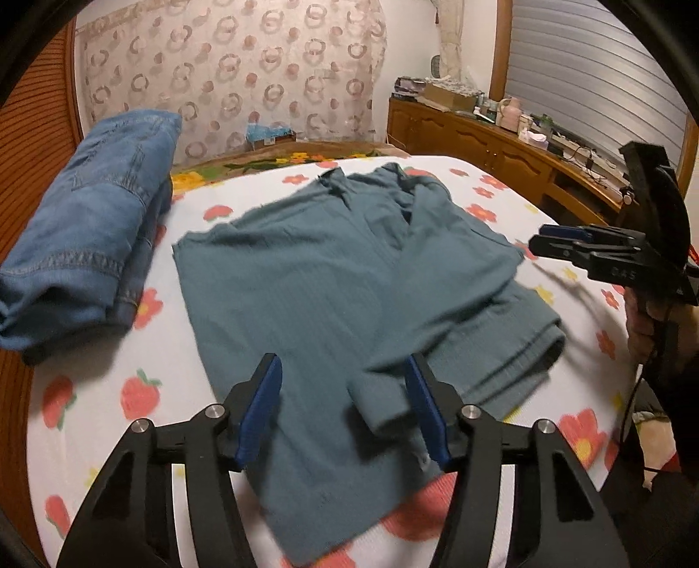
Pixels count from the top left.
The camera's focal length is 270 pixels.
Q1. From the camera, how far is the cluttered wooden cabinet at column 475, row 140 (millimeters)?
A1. 1251mm

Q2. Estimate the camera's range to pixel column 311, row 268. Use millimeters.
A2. 196mm

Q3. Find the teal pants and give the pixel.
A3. column 315, row 279

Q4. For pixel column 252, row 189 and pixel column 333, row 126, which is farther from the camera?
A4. pixel column 333, row 126

